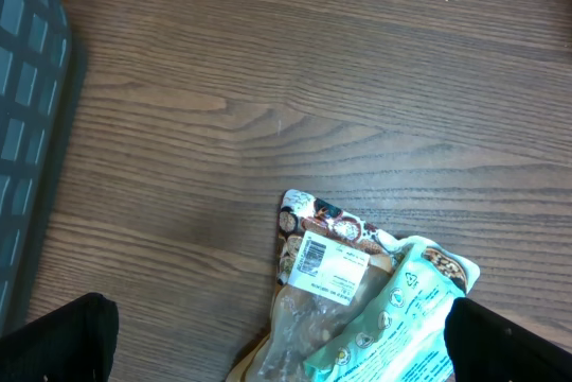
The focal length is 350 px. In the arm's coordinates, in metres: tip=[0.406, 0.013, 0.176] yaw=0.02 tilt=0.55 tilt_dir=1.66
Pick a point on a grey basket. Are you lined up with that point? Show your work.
Grey basket: pixel (3, 37)
Where the gripper would land: (284, 259)
Error right in the image: about -0.156 m
Error up in the image: about 0.126 m
Image right, in the arm's axes = (cos(yaw), sin(yaw)) = (cos(0.02), sin(0.02)) = (1.000, 0.020)
Image up, in the arm's axes = (-sin(yaw), cos(yaw)) = (-0.020, 1.000)
Move = error right * image right + error up * image up = -0.156 * (1.000, 0.020) + 0.126 * (-0.020, 1.000) = (-0.159, 0.123) m
Goal = tip + move = (0.406, 0.013) + (-0.159, 0.123) = (0.247, 0.136) m
Length of the move = sqrt((-0.159)^2 + 0.123^2) = 0.201 m
Lined up (within 0.02 m)? 0.201 >= 0.02, so no
